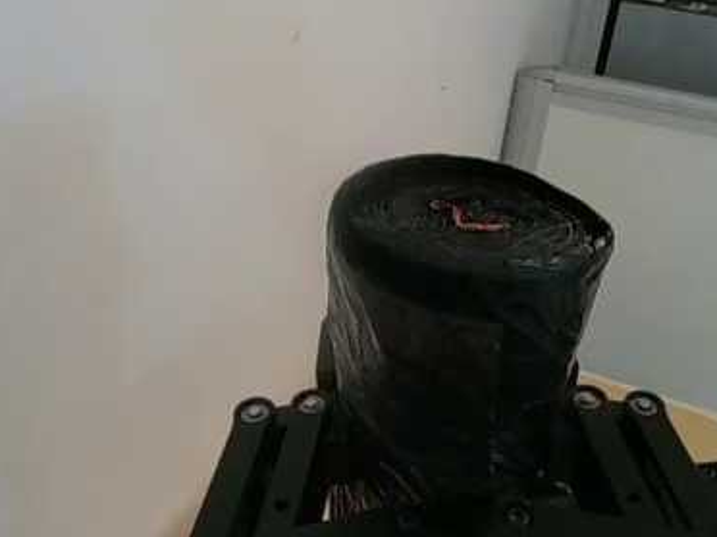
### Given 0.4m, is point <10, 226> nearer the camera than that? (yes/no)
Yes.

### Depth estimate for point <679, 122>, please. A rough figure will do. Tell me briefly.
Somewhere near 0.73m.

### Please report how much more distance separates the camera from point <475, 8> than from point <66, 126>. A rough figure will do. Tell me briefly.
Around 0.34m, I think.

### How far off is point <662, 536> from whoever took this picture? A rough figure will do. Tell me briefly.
Approximately 0.12m.

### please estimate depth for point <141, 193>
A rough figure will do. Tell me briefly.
Roughly 0.28m from the viewpoint.

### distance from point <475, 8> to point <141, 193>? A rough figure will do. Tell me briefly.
It's about 0.38m.

